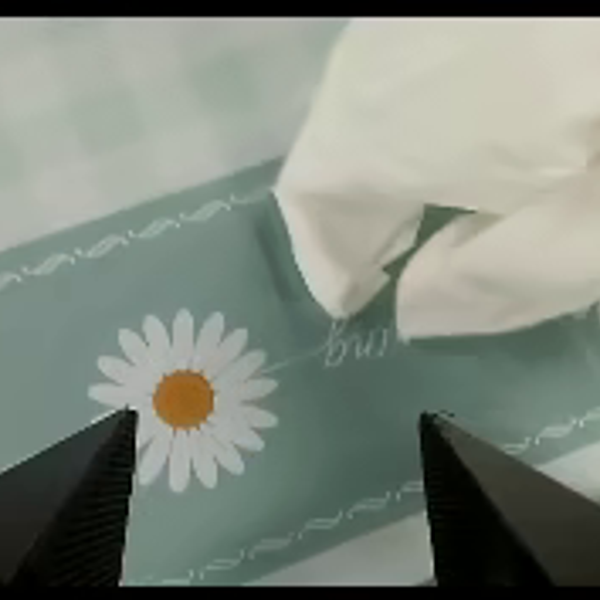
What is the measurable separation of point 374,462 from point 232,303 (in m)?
0.14

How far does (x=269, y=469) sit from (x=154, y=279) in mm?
144

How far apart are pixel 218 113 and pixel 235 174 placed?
0.137ft

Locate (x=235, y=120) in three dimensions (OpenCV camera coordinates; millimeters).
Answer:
(-42, -118, 535)

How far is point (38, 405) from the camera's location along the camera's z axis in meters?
0.51

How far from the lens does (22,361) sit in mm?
505

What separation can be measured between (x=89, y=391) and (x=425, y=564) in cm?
25.0

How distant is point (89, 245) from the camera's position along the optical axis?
51.5 cm

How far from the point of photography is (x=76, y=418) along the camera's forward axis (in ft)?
1.67

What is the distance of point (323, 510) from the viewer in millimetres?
533

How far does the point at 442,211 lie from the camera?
0.55 metres

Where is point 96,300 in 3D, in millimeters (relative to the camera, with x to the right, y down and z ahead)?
(-128, 0, 513)

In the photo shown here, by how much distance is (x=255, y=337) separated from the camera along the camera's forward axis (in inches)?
20.80

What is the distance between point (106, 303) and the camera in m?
0.51

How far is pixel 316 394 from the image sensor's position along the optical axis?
0.53 m

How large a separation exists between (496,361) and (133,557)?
272 mm

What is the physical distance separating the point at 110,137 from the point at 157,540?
0.26 m

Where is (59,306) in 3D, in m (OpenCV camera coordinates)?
(-0.151, 0.004, 0.510)
